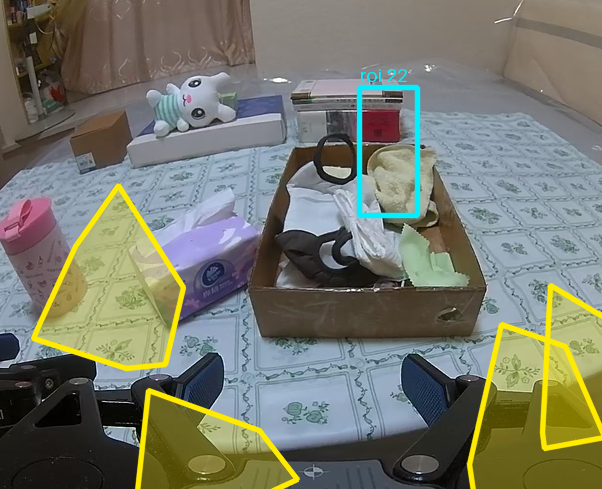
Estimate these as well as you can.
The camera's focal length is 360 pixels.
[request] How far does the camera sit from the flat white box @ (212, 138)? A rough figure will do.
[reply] Roughly 74 cm
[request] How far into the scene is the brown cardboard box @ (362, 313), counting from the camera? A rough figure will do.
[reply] Roughly 31 cm
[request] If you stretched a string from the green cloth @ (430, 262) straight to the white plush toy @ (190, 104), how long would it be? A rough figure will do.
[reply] Roughly 60 cm
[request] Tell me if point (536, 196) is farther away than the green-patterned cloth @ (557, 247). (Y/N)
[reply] Y
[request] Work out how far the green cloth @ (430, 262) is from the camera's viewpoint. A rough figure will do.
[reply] Roughly 37 cm
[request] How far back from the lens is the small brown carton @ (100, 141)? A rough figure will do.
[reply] Roughly 77 cm
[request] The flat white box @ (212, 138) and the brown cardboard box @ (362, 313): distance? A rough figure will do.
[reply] Roughly 57 cm
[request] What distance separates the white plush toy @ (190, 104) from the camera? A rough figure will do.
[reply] Roughly 72 cm
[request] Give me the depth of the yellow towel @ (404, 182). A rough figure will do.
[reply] Roughly 46 cm
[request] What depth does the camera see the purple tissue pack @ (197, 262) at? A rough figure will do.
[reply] Roughly 36 cm
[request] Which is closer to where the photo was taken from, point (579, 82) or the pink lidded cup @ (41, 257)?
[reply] The pink lidded cup @ (41, 257)
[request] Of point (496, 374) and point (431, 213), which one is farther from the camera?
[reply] Point (431, 213)
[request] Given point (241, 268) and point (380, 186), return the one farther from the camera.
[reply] Point (380, 186)
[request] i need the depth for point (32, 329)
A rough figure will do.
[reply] Roughly 38 cm
